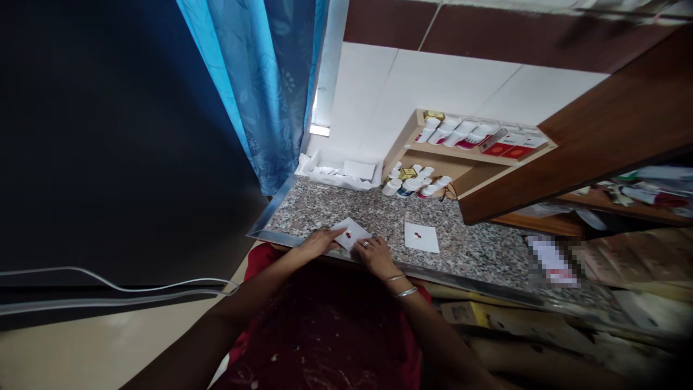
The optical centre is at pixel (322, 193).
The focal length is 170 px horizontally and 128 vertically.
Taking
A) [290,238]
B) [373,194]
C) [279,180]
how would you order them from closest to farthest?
1. [290,238]
2. [373,194]
3. [279,180]

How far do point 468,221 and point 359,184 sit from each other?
37.7 centimetres

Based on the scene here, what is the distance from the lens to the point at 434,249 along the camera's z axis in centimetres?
48.6

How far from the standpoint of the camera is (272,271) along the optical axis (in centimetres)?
35.0

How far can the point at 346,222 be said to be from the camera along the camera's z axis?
513mm

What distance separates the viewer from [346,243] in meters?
0.468

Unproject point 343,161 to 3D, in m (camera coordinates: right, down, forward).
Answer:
(0.083, -0.164, 0.669)

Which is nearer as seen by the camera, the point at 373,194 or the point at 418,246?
the point at 418,246

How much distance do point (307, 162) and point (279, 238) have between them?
34.6 centimetres

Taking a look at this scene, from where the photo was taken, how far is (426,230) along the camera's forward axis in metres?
0.524

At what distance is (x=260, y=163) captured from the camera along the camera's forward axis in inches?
26.12

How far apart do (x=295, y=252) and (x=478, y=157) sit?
57.5cm

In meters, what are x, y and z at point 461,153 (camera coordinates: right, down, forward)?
(0.374, -0.143, 0.462)

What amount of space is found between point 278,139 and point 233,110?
0.561ft

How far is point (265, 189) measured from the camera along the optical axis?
0.832 metres

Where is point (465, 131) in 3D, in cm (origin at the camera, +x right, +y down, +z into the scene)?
(34.4, -19.7, 41.2)

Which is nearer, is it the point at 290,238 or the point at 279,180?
the point at 290,238

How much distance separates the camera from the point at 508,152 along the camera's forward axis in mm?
425

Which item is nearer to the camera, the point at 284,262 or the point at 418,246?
the point at 284,262

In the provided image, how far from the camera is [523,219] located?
506 mm

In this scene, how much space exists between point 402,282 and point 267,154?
643 millimetres

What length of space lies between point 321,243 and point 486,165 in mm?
629

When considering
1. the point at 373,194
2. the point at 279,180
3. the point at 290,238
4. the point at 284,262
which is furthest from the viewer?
the point at 279,180
